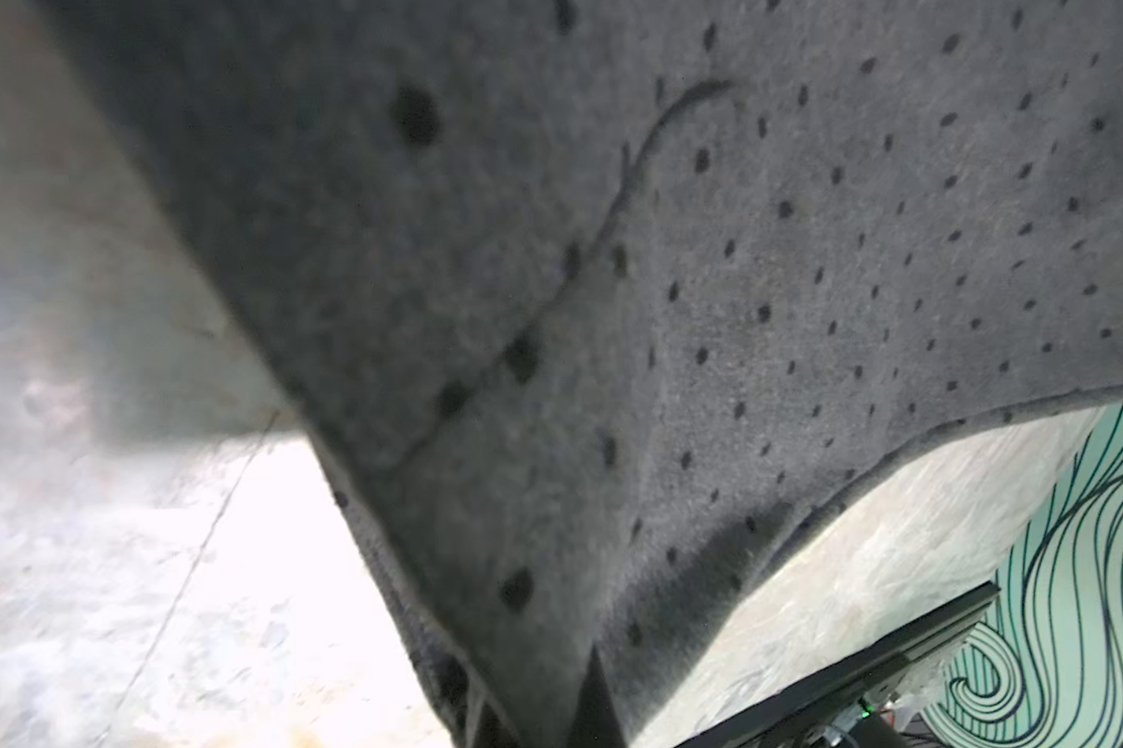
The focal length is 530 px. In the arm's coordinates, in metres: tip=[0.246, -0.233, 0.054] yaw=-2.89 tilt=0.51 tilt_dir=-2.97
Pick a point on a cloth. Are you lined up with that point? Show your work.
Cloth: at (670, 192)
Spot straight below the gripper: (458, 502)
Gap right in the picture ≈ 0.047 m
Gap up in the picture ≈ 0.064 m
Picture right, in the arm's axes = (cos(yaw), sin(yaw)) = (cos(-2.89), sin(-2.89)) = (-0.969, -0.249)
Picture up, in the arm's axes = (-sin(yaw), cos(yaw)) = (0.249, -0.969)
Move = gap right × picture right + gap up × picture up = 0.047 × (-0.969, -0.249) + 0.064 × (0.249, -0.969) = (-0.030, -0.074) m
Target = tip + move = (0.246, -0.233) + (-0.030, -0.074) = (0.216, -0.307) m
Distance to move = √((-0.030)² + (-0.074)²) = 0.080 m
Lined up (within 0.02 m)? 0.080 ≥ 0.02, so no
